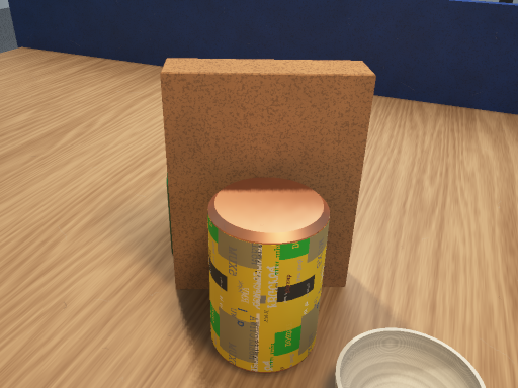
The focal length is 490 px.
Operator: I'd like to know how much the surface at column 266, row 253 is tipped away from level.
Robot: About 90 degrees
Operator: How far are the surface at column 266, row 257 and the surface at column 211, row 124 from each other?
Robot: About 10 centimetres
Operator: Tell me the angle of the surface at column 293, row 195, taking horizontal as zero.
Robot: About 0 degrees
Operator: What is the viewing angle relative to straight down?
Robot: About 61 degrees
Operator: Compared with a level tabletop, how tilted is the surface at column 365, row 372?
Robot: About 41 degrees
